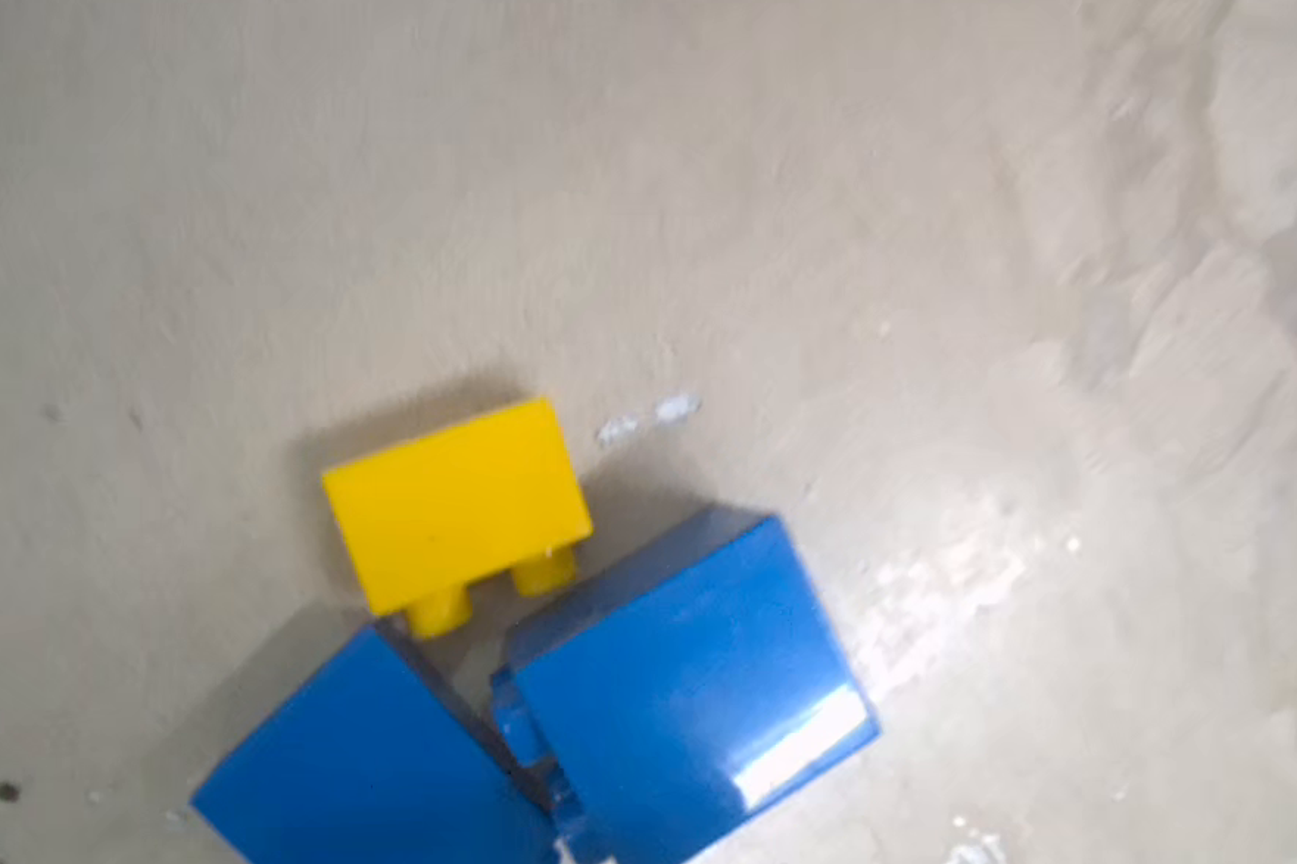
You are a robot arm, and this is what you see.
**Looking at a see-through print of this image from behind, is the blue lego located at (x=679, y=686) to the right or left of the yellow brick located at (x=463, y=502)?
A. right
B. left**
B

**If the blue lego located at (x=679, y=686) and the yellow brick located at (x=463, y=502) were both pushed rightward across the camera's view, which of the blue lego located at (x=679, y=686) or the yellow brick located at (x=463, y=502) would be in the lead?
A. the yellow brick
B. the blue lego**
B

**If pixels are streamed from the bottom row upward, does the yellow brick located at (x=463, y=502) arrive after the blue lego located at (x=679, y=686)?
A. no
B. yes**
B

